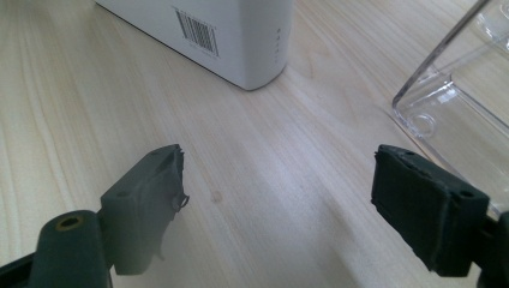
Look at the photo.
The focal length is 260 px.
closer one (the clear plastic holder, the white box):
white box
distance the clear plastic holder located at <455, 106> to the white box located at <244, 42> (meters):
0.131
